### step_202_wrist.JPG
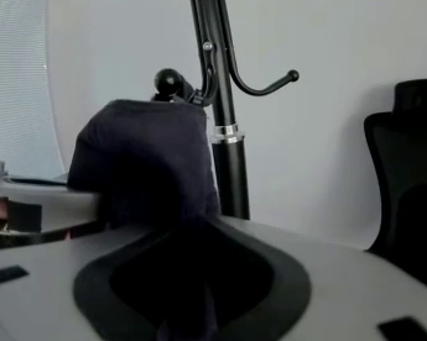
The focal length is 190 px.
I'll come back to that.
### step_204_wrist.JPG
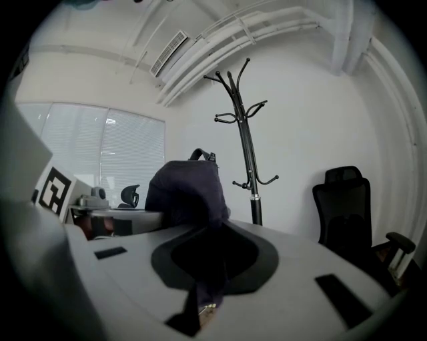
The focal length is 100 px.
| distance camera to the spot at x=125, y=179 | 128 centimeters |
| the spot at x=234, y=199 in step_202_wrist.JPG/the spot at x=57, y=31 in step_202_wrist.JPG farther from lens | the spot at x=57, y=31 in step_202_wrist.JPG |
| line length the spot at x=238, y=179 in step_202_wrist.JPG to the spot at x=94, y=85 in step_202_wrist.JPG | 151 centimeters |
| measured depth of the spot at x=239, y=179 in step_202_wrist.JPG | 28 centimeters |
